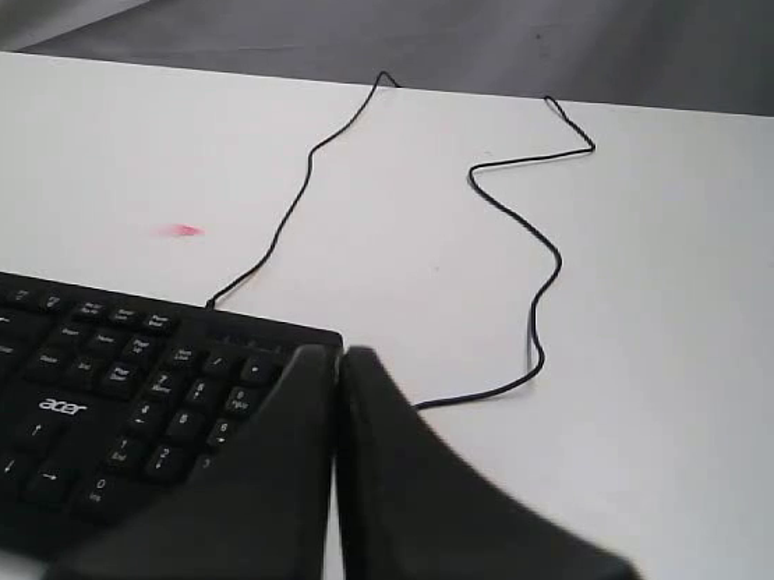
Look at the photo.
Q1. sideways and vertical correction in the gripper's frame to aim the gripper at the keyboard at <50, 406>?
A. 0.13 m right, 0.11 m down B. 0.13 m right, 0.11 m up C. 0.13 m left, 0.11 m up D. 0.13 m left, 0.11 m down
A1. D. 0.13 m left, 0.11 m down

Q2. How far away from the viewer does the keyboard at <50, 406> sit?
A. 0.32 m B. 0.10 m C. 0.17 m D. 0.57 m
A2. A. 0.32 m

